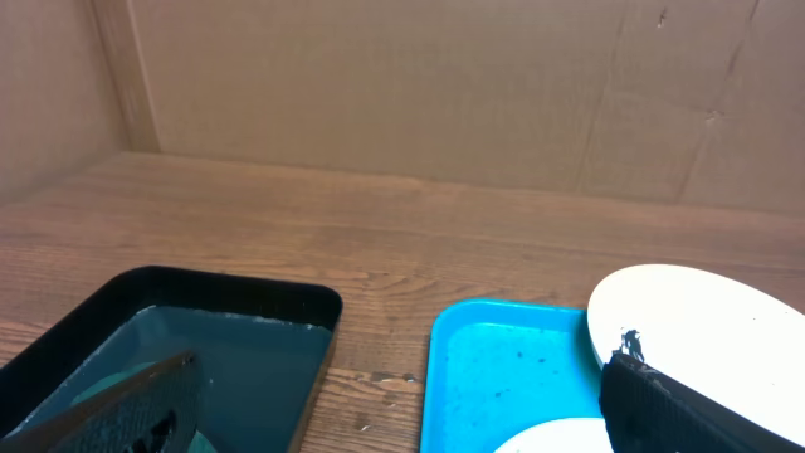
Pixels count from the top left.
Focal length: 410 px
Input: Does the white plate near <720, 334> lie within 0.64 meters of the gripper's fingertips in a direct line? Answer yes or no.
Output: Yes.
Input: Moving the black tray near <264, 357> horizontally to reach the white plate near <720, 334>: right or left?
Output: Right.
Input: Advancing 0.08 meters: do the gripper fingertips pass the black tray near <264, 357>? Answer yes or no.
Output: No.
